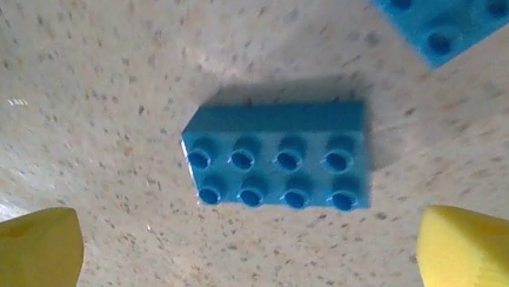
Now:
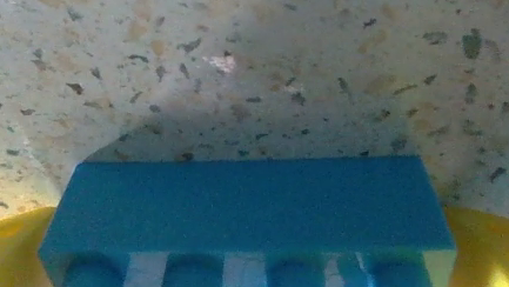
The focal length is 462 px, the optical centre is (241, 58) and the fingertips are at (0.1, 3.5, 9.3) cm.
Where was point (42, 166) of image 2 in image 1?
[183, 109]
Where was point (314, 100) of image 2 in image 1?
[305, 69]
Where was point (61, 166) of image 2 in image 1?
[191, 108]
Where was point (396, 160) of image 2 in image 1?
[352, 102]
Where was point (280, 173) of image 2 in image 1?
[292, 107]
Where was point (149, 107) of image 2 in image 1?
[231, 75]
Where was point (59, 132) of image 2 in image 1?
[190, 89]
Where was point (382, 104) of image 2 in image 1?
[338, 71]
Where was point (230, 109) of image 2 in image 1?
[268, 75]
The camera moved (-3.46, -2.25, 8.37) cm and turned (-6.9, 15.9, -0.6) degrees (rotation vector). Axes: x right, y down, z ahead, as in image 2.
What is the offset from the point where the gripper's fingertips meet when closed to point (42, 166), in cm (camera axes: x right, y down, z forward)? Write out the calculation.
In image 1: (183, 109)
Lens distortion: small
Corrected for the turn = (183, 109) rotated by (6.9, -15.9, 0.6) degrees = (45, 53)
Disparity in y = 53 - 166 = -113 px
Pixels from centre = 53 - 58 = -5 px
Depth = (focal length * move down - pixels from centre * move ahead) / disparity = (462 * (-2.25) - (-5) * 8.37) / (-113) = (-1039.5 - (-41.85)) / (-113) = -997.65 / (-113) = 8.8 cm
Right of the camera = (x - centre x) * depth / focal length = (42 - 241) * 8.8 / 462 = -3.8 cm
Down from the camera = (y - centre y) * depth / focal length = (166 - 58) * 8.8 / 462 = 2.1 cm
Offset = (right, down, depth) - fingertips = (-3.8, 2.1, 8.8) - (0.1, 3.5, 9.3) = (-3.9, -1.4, -0.5) cm
Between the fingers? maybe
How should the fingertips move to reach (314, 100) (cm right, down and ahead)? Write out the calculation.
In image 1: (305, 69)
Lens distortion: small
Corrected for the turn = (305, 69) rotated by (6.9, -15.9, 0.6) degrees = (176, 13)
Disparity in x = 176 - 314 = -138 px
Pixels from centre = 176 - 241 = -65 px
Depth = (focal length * move right - pixels from centre * move ahead) / disparity = (462 * (-3.46) - (-65) * 8.37) / (-138) = (-1598.52 - (-544.05)) / (-138) = -1054.47 / (-138) = 7.6 cm
Right of the camera = (x - centre x) * depth / focal length = (314 - 241) * 7.6 / 462 = 1.2 cm
Down from the camera = (y - centre y) * depth / focal length = (100 - 58) * 7.6 / 462 = 0.7 cm
Offset = (right, down, depth) - fingertips = (1.2, 0.7, 7.6) - (0.1, 3.5, 9.3) = (1.1, -2.8, -1.7) cm
Between the fingers? no
